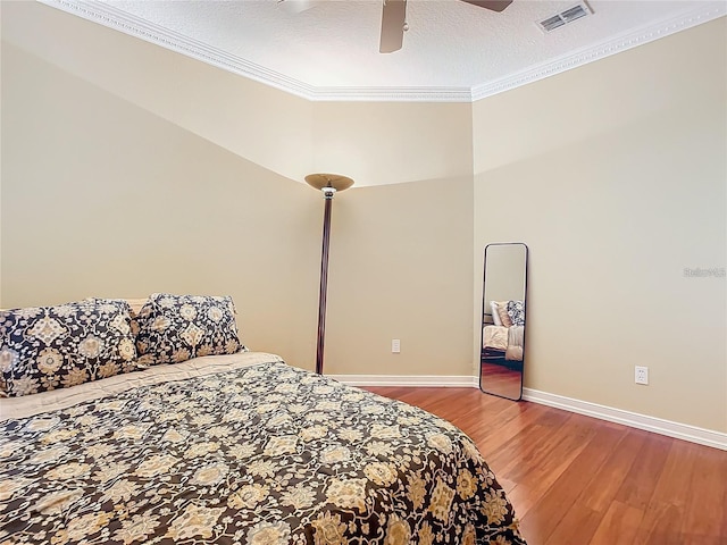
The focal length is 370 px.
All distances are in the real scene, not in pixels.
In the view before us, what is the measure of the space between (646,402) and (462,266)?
1.63 meters

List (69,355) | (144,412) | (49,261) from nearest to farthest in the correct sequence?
(144,412) < (69,355) < (49,261)

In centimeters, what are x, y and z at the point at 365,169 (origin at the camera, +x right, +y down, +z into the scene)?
(2, -94, 337)

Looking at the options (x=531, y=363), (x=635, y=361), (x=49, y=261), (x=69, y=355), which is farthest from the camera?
(x=531, y=363)

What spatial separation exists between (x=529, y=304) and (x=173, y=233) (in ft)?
9.18

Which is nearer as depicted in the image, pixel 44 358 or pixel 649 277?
pixel 44 358

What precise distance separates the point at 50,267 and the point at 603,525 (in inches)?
120

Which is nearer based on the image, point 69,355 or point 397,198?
point 69,355

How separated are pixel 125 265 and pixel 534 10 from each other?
10.2ft

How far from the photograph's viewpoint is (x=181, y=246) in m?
2.62

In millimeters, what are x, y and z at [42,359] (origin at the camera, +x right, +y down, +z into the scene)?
(-1303, 353, 1502)

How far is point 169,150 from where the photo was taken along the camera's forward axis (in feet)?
8.46

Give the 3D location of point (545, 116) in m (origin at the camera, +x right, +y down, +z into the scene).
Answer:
(1.48, -1.27, 3.01)

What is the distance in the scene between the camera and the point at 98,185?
2295 millimetres

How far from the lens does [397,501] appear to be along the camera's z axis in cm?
91

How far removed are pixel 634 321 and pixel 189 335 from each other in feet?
9.38

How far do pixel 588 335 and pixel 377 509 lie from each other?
2503mm

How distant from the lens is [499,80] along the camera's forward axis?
10.5ft

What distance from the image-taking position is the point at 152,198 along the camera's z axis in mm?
2498

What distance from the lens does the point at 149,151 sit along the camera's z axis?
8.18ft

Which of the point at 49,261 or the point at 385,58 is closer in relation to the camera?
the point at 49,261

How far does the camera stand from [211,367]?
6.12 ft

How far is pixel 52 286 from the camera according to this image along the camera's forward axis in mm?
2131
